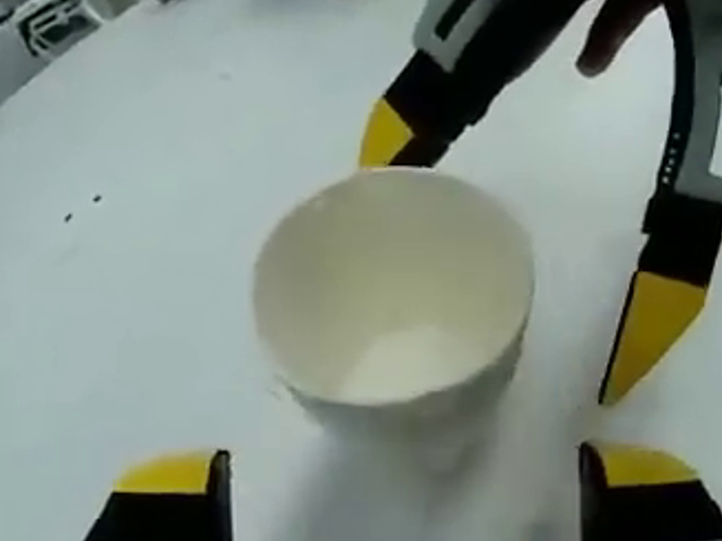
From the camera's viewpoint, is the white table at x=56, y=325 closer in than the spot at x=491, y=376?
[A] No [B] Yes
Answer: A
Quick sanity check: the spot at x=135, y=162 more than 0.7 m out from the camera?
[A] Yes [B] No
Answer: B
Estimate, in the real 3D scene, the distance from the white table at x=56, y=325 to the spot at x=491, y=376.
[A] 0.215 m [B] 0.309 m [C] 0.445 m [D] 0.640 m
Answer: B
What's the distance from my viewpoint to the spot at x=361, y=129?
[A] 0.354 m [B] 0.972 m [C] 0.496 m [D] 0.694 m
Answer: A
